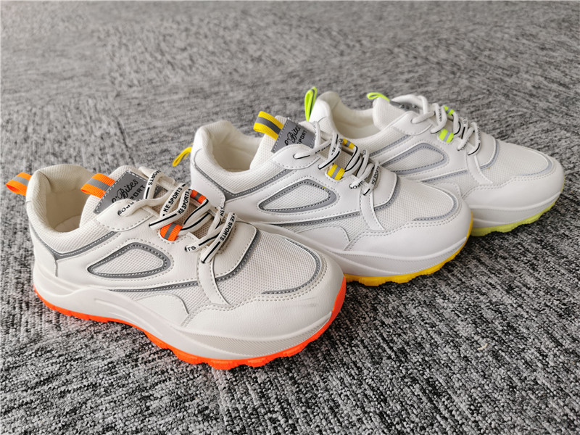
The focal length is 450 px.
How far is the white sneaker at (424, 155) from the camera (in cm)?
46.8
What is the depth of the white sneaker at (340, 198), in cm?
41.2
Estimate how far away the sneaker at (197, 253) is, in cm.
34.4
